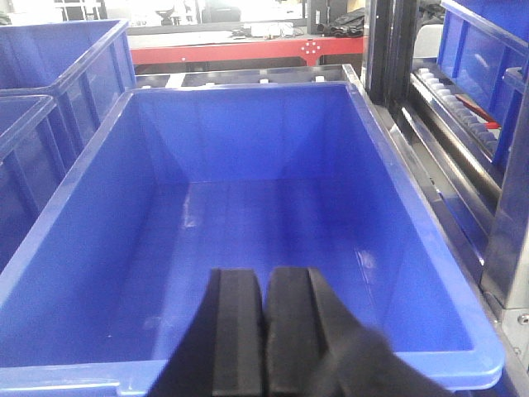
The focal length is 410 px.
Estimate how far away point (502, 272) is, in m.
0.429
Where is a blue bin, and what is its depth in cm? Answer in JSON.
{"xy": [261, 178], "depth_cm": 71.6}
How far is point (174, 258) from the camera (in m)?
0.565
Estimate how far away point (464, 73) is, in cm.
97.9
